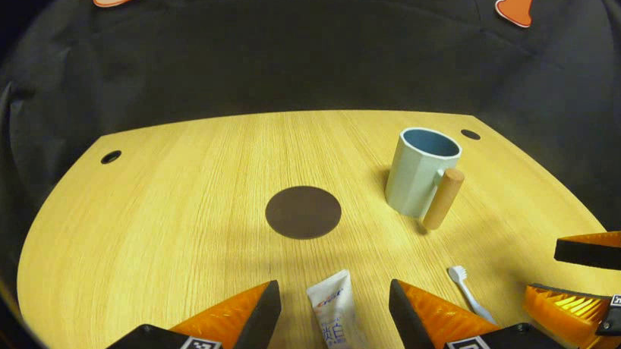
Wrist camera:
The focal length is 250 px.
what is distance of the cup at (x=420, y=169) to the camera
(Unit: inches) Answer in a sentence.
The z-distance from the camera to the cup at (x=420, y=169) is 10.2 inches.
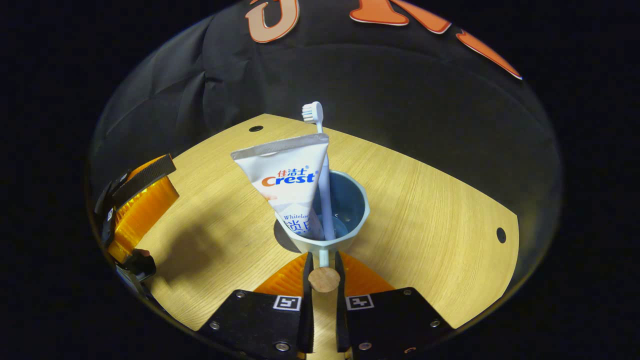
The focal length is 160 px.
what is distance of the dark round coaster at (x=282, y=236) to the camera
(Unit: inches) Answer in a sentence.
The z-distance from the camera to the dark round coaster at (x=282, y=236) is 8.3 inches.
